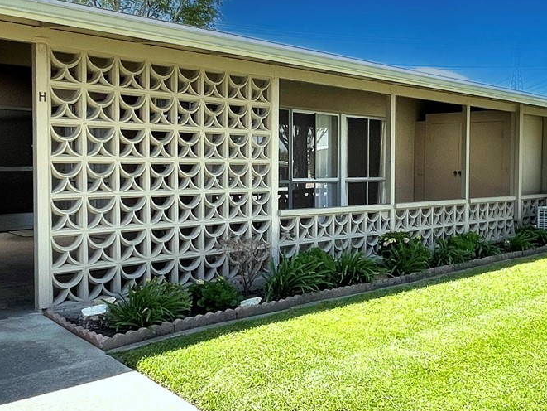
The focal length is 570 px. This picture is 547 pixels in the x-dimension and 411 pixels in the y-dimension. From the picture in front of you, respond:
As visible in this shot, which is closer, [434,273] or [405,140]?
[434,273]

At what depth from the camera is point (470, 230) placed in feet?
33.6

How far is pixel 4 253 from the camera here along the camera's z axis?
9.45 metres

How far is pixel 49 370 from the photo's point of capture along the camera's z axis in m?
4.44

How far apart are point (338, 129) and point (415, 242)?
2758mm

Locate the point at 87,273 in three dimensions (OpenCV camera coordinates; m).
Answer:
(-1.90, 0.70, 6.09)

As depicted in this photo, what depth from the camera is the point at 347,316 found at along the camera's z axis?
5.81m

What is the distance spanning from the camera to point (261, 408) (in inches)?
147

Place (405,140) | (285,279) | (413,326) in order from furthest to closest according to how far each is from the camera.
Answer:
(405,140) > (285,279) > (413,326)

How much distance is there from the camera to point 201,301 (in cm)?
600

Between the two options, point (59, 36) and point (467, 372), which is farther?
point (59, 36)

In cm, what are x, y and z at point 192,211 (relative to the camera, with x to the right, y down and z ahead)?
(-96, 7, 695)

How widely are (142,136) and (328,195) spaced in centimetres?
450

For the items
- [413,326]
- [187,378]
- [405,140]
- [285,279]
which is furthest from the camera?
[405,140]

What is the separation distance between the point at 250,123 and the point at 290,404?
166 inches

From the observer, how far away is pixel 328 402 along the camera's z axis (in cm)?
380

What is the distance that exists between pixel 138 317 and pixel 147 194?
1.60 meters

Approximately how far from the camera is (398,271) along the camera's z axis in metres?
7.92

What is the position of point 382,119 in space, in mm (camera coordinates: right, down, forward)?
(2107, -1651, 10881)

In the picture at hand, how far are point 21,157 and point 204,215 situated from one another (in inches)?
217

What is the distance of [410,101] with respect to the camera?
12.2m

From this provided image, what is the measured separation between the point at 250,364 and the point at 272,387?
18.0 inches

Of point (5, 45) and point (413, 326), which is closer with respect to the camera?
point (413, 326)
